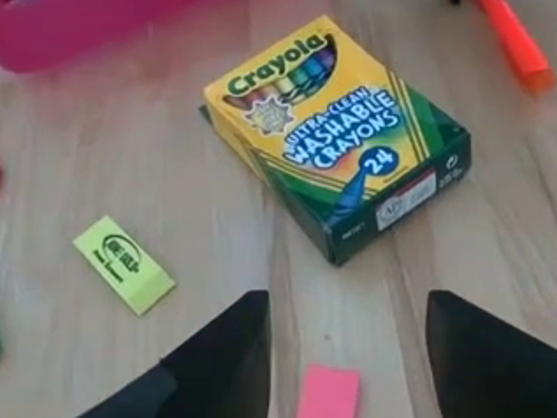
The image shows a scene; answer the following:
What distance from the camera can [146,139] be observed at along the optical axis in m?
0.29

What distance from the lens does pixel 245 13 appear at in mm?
331

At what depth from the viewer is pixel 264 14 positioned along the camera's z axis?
0.33 metres

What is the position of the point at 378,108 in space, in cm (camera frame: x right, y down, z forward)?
(4.2, -4.3, 24.0)

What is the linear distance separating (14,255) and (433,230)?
0.19 m

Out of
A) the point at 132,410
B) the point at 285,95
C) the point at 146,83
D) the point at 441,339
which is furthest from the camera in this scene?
the point at 146,83

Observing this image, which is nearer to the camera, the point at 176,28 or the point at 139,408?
the point at 139,408

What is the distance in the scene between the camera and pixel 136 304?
0.23 metres

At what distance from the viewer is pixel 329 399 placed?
196 millimetres

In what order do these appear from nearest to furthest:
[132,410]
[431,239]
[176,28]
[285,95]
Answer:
[132,410] → [431,239] → [285,95] → [176,28]

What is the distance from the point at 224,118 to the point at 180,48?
92mm

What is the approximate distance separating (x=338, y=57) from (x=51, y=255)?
0.516 feet

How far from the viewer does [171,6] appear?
319 mm

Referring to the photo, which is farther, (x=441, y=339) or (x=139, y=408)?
(x=441, y=339)

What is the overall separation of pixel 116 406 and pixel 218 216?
0.627 ft

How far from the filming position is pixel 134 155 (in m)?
0.28

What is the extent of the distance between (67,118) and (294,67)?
130 mm

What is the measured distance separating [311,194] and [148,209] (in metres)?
0.08

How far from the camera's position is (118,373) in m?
0.22

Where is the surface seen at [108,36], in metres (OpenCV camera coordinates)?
(-0.093, -0.095, 0.316)

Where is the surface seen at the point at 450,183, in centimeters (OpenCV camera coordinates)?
(7.2, -1.1, 23.4)

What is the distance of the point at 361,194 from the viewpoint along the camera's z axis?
216 mm

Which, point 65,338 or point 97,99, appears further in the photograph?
point 97,99
